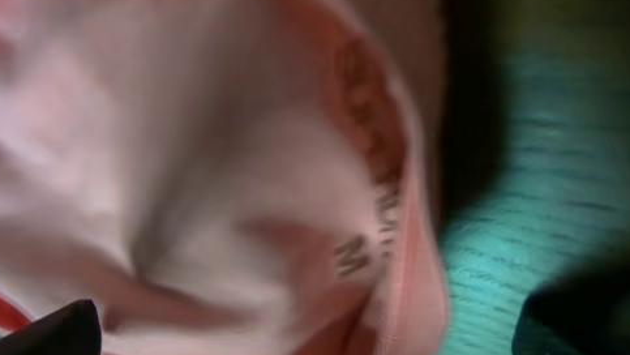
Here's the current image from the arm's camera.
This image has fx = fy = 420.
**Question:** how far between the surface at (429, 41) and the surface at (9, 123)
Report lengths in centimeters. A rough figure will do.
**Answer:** 10 centimeters.

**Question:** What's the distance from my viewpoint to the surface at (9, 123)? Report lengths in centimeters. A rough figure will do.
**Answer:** 10 centimeters.

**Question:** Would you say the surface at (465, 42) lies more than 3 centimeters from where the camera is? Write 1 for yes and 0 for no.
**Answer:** 1

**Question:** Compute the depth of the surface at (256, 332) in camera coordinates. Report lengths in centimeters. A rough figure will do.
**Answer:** 10 centimeters.

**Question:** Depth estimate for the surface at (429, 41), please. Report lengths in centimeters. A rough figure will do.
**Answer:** 8 centimeters.

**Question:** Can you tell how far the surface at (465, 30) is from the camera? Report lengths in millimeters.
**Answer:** 76 millimeters.

